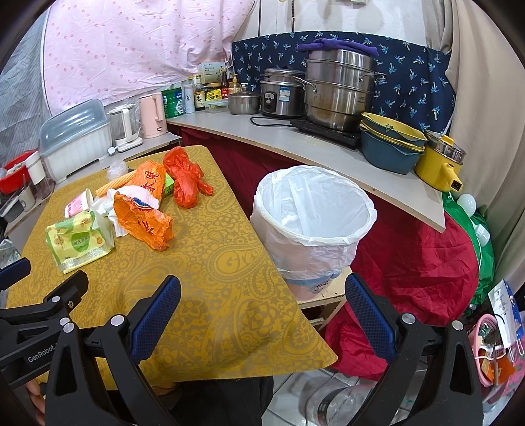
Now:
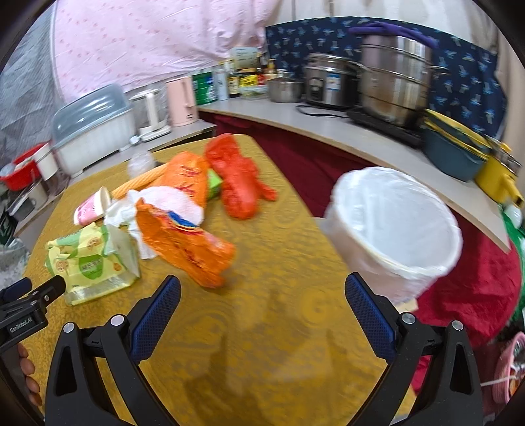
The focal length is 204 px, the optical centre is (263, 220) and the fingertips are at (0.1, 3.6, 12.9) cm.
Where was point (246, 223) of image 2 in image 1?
[189, 210]
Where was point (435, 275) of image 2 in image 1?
[336, 244]
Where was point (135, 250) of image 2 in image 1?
[112, 232]
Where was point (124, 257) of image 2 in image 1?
[104, 234]
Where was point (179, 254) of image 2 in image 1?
[141, 229]
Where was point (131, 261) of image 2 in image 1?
[109, 238]
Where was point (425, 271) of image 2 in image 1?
[325, 239]
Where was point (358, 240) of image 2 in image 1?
[268, 218]
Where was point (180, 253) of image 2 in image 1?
[141, 228]
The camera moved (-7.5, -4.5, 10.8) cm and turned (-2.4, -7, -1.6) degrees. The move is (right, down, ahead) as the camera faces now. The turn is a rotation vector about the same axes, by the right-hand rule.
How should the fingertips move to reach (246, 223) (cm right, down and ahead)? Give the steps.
In image 1: (189, 210)
Lens distortion: too large to triangulate
Depth ≈ 29.8 cm
Right of the camera = (x - centre x) * depth / focal length = (246 - 263) * 29.8 / 204 = -2.5 cm
Down from the camera = (y - centre y) * depth / focal length = (223 - 220) * 29.8 / 204 = 0.4 cm
Offset = (right, down, depth) - fingertips = (-2.5, 0.4, 29.8) - (0.1, 3.6, 12.9) = (-2.6, -3.2, 16.9) cm
Between the fingers? no
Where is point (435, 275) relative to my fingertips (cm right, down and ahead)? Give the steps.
In image 1: (336, 244)
Lens distortion: too large to triangulate
Depth ≈ 19.2 cm
Right of the camera ≈ 22.8 cm
Down from the camera ≈ 7.3 cm
Offset = (right, down, depth) - fingertips = (22.8, 7.3, 19.2) - (0.1, 3.6, 12.9) = (22.7, 3.7, 6.3) cm
Between the fingers? no
